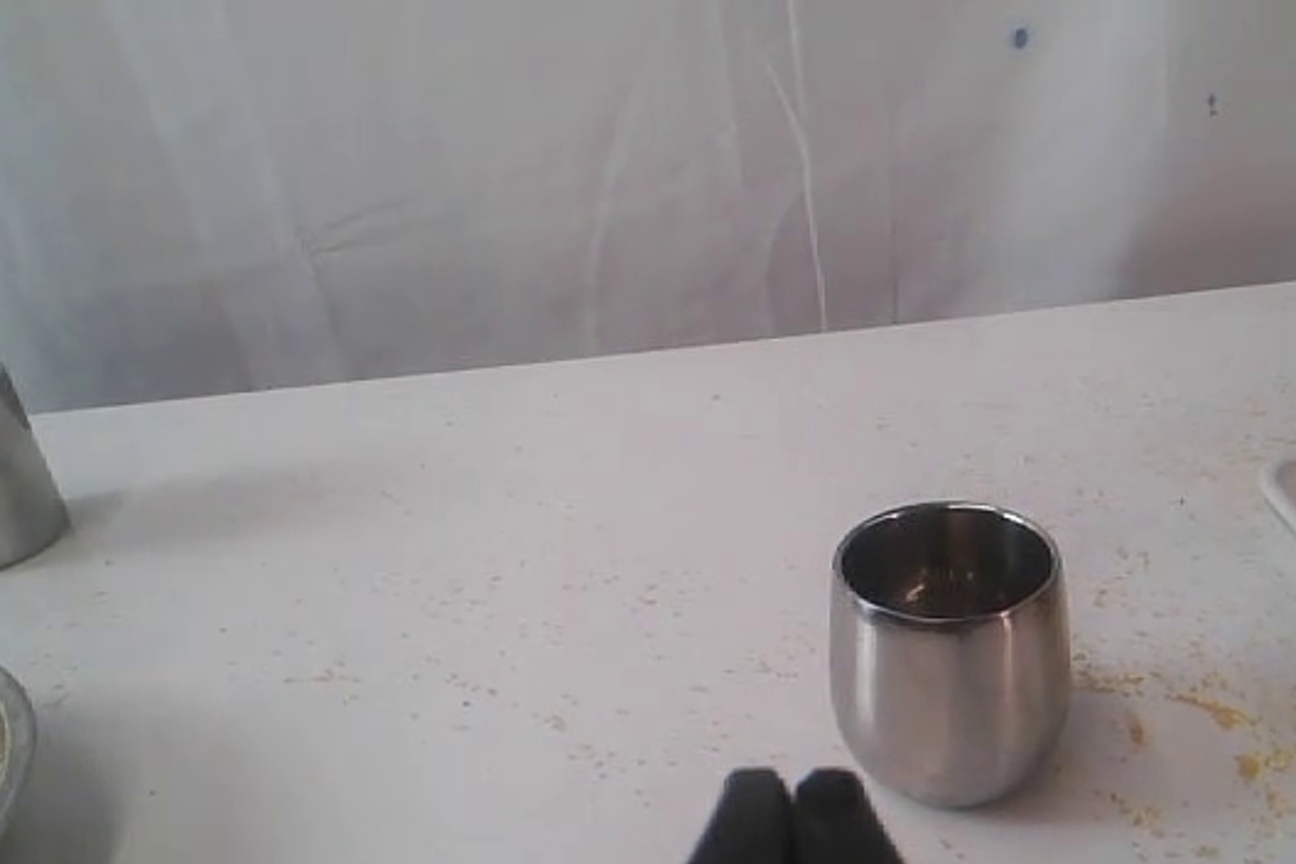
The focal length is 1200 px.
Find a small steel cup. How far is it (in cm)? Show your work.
Position in the image: (943, 578)
Endpoints: (949, 504), (949, 806)
Size in the image = 806 - 504 = 302 px
Real size ~ 9.3 cm
Distance = focal length * real size / size in the image = 1200 * 9.3 / 302 = 37.0 cm
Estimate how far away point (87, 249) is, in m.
0.760
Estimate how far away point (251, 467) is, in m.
0.636
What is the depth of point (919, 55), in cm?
71.4
